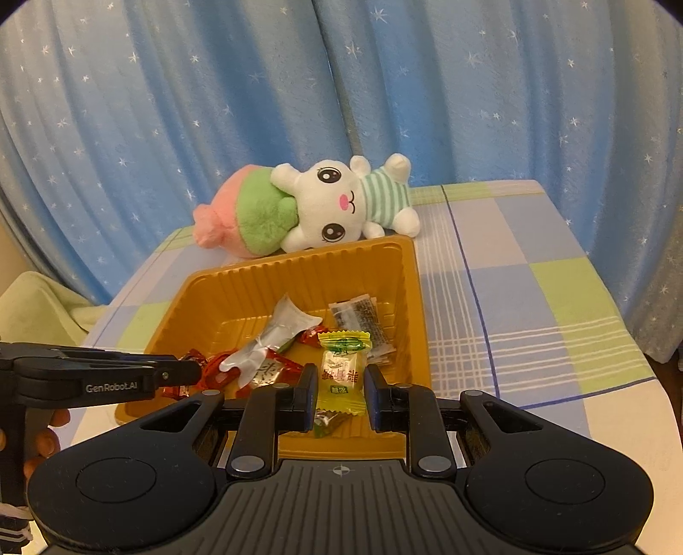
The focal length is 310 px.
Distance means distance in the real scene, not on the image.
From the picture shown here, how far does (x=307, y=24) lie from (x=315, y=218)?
35.0 centimetres

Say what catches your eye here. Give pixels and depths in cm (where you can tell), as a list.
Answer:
- pale green chair (39, 308)
- yellow-green wrapped candy (342, 372): 14.4 cm
- checked tablecloth (534, 308): 28.0 cm

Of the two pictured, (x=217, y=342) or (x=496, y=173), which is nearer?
(x=217, y=342)

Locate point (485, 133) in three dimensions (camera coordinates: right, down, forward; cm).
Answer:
(25.8, -28.9, 47.2)

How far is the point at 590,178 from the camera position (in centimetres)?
51.4

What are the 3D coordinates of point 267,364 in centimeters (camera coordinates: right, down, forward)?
(-6.5, 6.1, 27.7)

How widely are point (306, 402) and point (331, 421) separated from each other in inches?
6.52

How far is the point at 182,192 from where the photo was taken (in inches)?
26.65

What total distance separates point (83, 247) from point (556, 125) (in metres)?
1.459

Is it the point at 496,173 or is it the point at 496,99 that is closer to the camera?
the point at 496,99

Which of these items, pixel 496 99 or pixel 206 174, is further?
pixel 206 174

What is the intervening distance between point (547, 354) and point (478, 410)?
22.1cm

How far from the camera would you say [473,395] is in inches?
3.37

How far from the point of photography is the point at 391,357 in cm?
27.6

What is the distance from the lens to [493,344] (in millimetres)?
268

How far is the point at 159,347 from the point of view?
29.4cm

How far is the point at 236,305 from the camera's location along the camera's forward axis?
376 mm

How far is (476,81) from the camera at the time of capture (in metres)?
0.416
